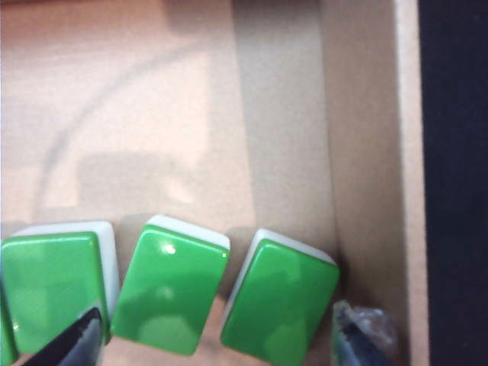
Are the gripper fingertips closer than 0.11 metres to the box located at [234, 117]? yes
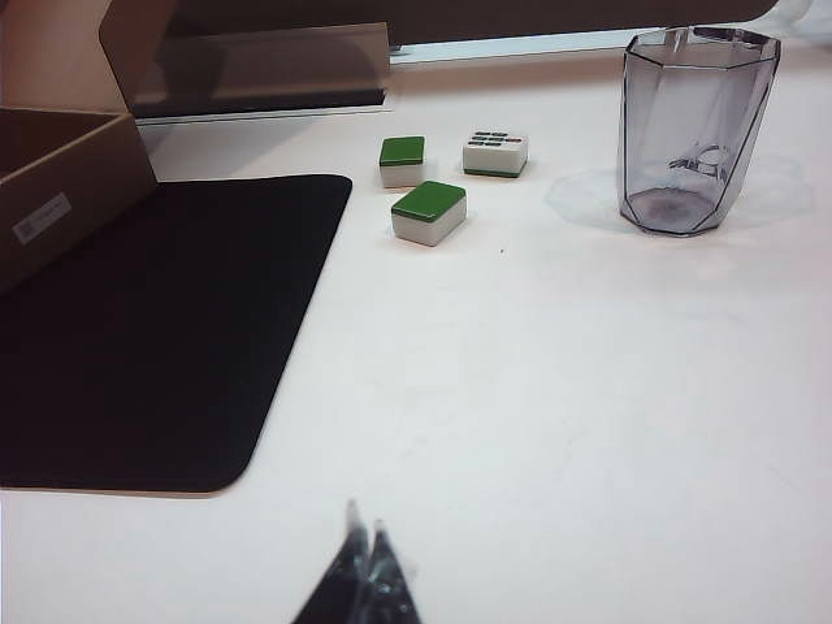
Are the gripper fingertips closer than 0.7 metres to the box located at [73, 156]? yes
